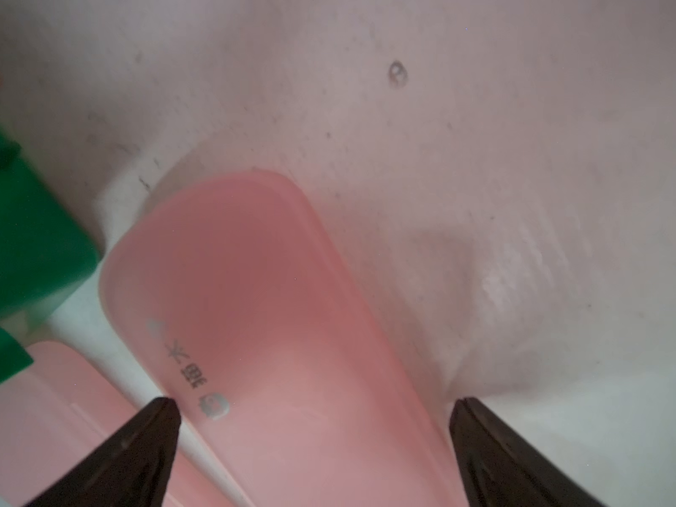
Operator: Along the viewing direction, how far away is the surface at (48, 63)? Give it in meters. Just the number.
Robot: 0.075
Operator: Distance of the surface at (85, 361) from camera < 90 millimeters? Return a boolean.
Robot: False
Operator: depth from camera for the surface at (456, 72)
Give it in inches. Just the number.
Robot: 3.0
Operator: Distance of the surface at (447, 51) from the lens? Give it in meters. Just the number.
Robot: 0.074
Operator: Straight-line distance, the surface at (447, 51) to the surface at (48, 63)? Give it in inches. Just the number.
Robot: 4.3
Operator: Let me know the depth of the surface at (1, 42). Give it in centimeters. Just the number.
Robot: 7.4
